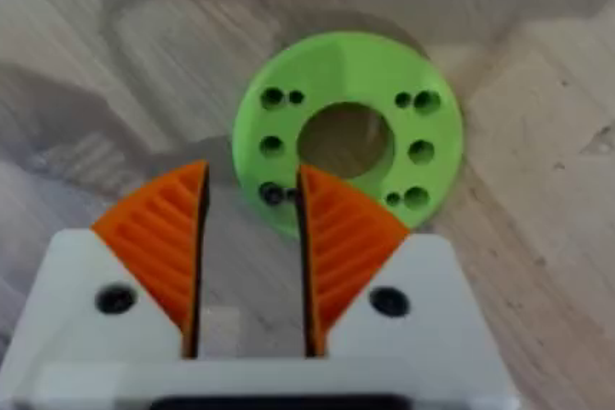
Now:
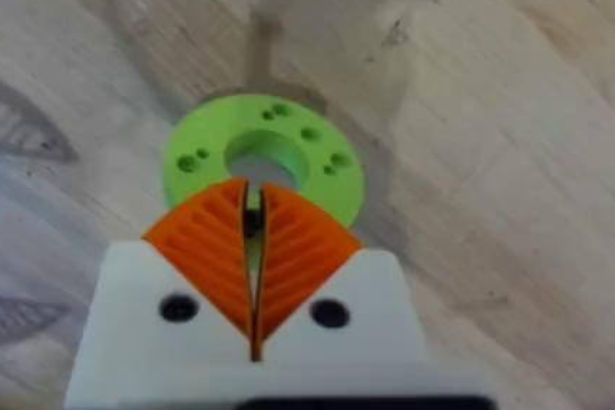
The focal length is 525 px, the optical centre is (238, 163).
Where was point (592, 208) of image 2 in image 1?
out of view
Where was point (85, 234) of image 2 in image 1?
hidden
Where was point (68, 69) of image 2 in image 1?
[194, 114]
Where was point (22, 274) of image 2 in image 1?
hidden
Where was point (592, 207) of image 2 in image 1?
out of view
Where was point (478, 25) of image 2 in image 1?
out of view
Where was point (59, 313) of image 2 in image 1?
hidden
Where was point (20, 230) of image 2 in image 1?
hidden
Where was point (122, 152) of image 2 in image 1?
[233, 219]
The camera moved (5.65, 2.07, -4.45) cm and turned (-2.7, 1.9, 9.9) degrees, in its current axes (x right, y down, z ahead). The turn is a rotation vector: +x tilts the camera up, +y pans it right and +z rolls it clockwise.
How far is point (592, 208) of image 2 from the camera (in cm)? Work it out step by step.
In image 1: out of view, so can't triangulate
Estimated depth ≈ 29.5 cm
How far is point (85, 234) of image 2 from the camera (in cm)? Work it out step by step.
In image 1: hidden, so can't triangulate
Estimated depth ≈ 30.6 cm
